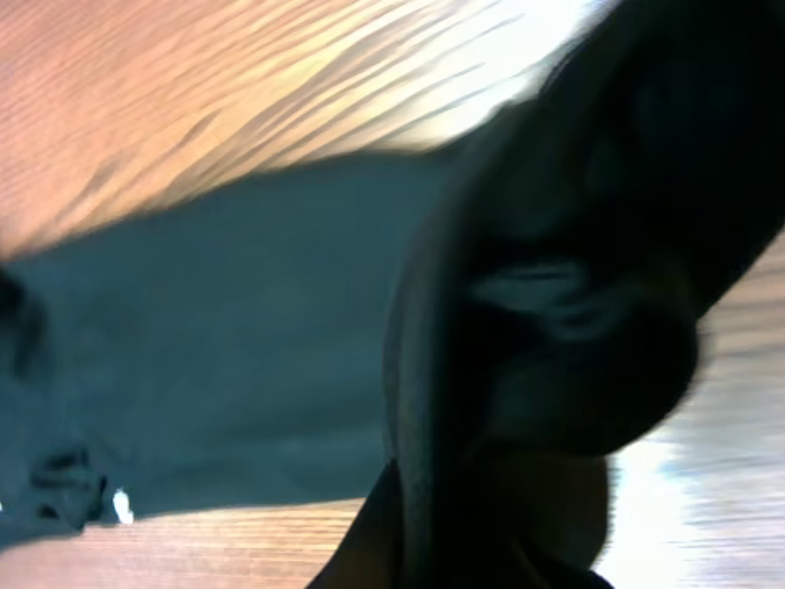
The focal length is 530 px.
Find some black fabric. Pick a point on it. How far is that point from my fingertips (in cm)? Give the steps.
Where the fingertips would meet: pixel (427, 487), depth ≈ 9.5 cm
Black fabric: pixel (148, 362), depth ≈ 27.9 cm
Forward = object depth − fingertip depth = 27.9 − 9.5 = 18.4 cm
Right of the fingertips ≈ -14.8 cm
Down from the fingertips ≈ 0.2 cm
Straight-line distance = √(forward² + right² + down²) = √(18.4² + (-14.8)² + 0.2²) = 23.6 cm
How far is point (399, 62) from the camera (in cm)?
20.2
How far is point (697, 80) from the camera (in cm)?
16.7
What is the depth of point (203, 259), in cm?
25.7
